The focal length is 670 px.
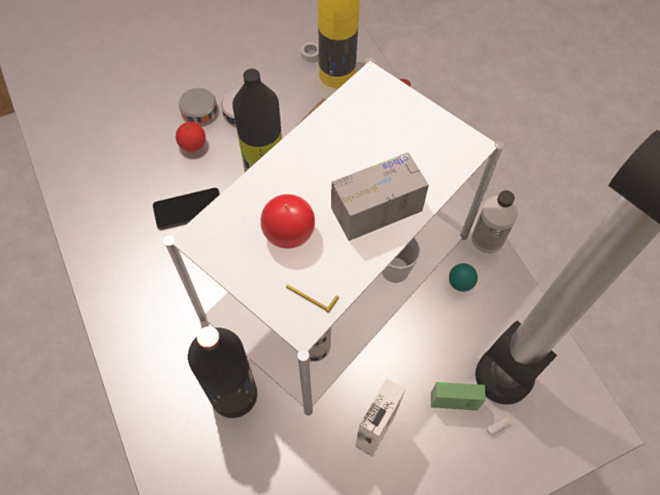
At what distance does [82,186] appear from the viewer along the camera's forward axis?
1.458 m

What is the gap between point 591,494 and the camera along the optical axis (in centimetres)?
186.1

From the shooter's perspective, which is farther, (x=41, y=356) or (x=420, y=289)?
(x=41, y=356)

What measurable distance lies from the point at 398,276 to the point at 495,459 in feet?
1.235

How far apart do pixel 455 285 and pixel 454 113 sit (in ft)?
4.269

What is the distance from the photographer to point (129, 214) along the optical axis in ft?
4.683

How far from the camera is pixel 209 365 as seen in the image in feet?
3.294

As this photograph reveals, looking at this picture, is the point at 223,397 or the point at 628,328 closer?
the point at 223,397

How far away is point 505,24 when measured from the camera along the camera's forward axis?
267.6 centimetres

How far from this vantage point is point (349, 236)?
102.2 centimetres

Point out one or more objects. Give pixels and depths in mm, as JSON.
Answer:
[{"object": "hex key", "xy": [313, 300], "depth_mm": 985}, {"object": "bottle", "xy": [223, 371], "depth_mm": 1016}, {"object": "box", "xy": [378, 195], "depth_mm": 984}, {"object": "can", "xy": [198, 106], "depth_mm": 1518}]

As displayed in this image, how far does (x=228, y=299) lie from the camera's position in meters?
1.331

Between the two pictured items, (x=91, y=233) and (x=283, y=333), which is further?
(x=91, y=233)

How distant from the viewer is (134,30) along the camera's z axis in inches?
65.71

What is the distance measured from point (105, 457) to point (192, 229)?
1.135 meters

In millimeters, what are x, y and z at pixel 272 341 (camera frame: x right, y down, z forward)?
(-110, 181, 1291)

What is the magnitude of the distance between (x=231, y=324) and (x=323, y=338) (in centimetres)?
22.3

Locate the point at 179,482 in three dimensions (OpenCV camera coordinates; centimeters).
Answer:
(-26.3, 41.0, 117.9)
